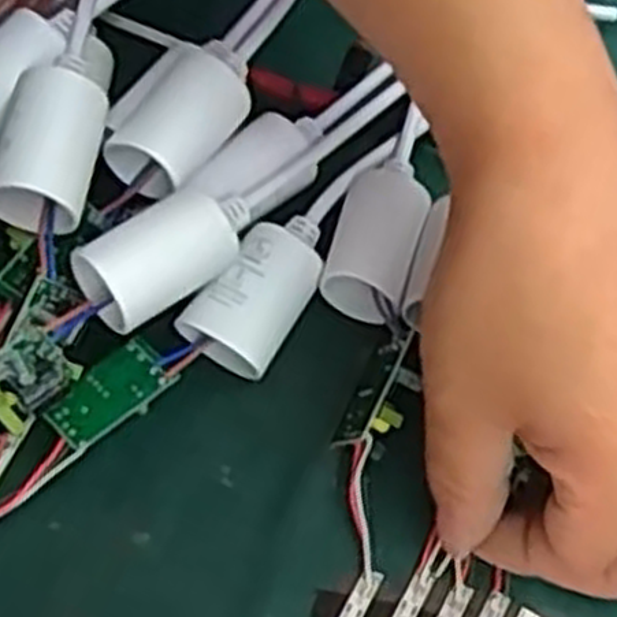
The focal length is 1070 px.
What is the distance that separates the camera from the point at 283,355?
13.51 inches

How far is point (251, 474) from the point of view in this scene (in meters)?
0.329

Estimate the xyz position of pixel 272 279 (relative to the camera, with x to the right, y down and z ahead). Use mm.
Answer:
(-11, -9, 334)

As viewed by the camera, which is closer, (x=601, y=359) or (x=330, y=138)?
(x=601, y=359)

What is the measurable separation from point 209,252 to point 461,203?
0.088 m

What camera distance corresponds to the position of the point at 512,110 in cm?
25.1

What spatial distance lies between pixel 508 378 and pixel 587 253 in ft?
0.116

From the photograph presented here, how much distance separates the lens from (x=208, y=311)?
33.0cm

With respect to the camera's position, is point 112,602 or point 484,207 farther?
point 112,602

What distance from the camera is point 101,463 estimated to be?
33.0cm

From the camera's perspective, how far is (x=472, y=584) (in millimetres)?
311

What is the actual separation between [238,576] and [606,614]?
110 mm

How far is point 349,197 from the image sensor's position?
35.7 centimetres

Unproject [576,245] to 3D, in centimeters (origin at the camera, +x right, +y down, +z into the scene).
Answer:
(6.3, -1.5, 24.9)

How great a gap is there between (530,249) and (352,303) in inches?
4.23

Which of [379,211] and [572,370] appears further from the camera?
[379,211]

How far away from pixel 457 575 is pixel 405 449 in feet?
0.135

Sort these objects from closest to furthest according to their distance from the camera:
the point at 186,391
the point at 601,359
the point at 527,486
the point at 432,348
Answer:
the point at 601,359
the point at 432,348
the point at 527,486
the point at 186,391

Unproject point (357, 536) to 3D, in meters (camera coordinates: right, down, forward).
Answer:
(0.015, 0.069, 0.316)

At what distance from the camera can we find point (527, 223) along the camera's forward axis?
0.822 ft

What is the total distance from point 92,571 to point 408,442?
10.2 cm

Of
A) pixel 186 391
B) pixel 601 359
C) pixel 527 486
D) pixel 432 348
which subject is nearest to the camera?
pixel 601 359

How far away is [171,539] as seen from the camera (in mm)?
320
